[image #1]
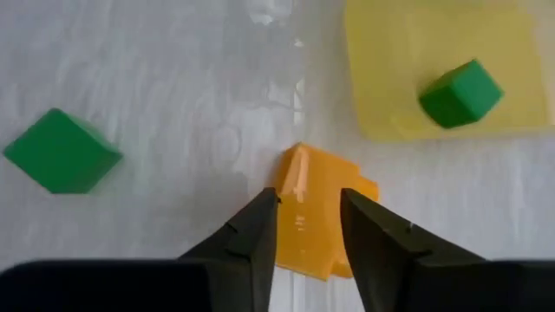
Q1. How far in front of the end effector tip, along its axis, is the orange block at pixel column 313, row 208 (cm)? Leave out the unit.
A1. 2.4

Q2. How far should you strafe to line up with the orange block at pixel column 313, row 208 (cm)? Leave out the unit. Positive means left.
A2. -0.7

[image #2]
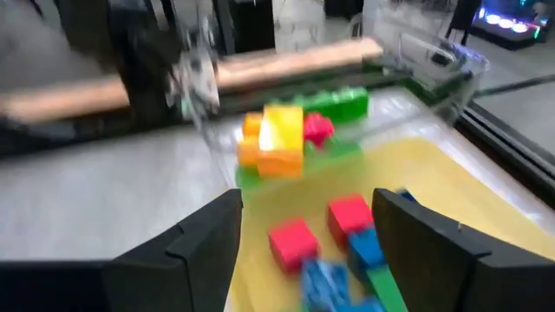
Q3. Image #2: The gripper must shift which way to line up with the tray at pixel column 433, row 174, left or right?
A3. right

